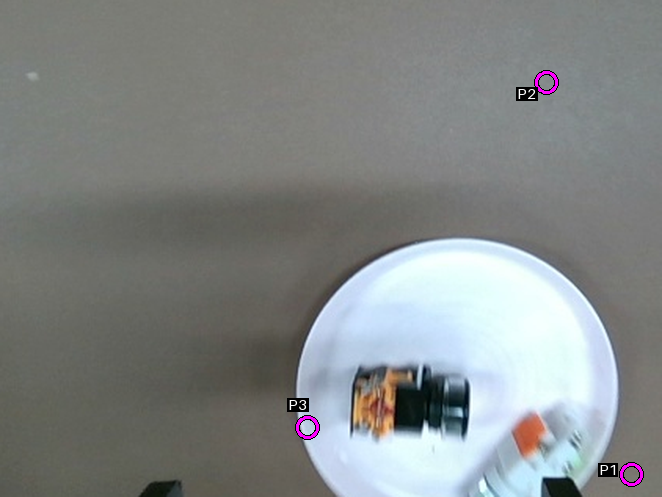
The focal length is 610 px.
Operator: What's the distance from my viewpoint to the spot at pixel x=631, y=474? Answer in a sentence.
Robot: The spot at pixel x=631, y=474 is at a depth of 35.2 centimetres.
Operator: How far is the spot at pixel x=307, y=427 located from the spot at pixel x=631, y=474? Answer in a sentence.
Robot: The distance separating the spot at pixel x=307, y=427 and the spot at pixel x=631, y=474 is roughly 20.2 centimetres.
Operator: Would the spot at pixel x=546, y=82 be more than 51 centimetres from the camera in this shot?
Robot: No
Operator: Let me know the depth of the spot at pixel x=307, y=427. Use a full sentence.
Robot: The distance between the camera and the spot at pixel x=307, y=427 comes out to 35.9 centimetres.
